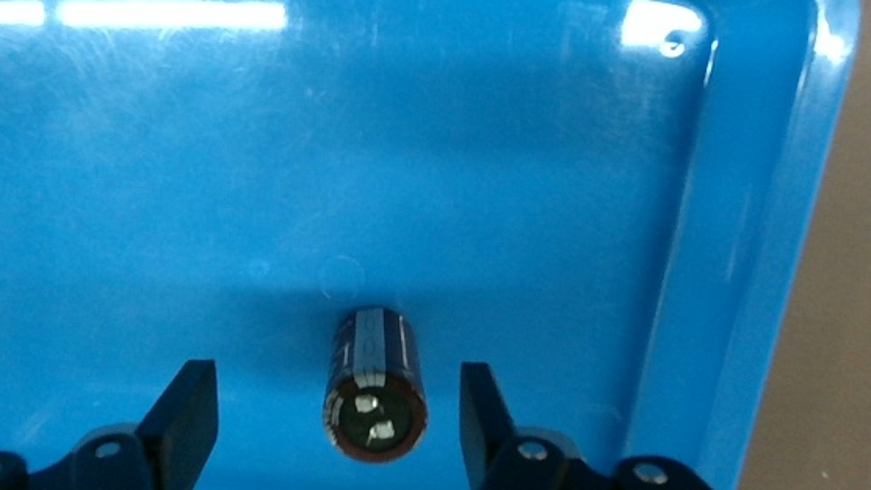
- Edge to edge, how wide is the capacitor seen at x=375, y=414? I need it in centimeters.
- 2.7 centimeters.
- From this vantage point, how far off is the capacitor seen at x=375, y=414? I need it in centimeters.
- 17.1 centimeters.
